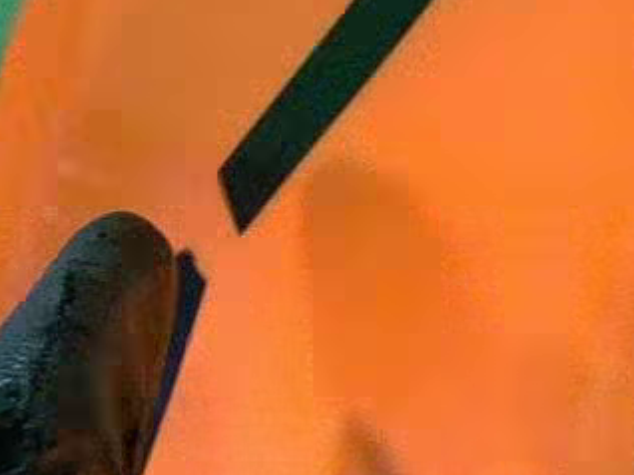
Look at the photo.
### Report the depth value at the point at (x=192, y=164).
17.9 cm

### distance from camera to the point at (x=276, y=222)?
14.6 cm

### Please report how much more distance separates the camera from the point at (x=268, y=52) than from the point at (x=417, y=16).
4.0 cm

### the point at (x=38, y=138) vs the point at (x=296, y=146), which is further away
the point at (x=38, y=138)

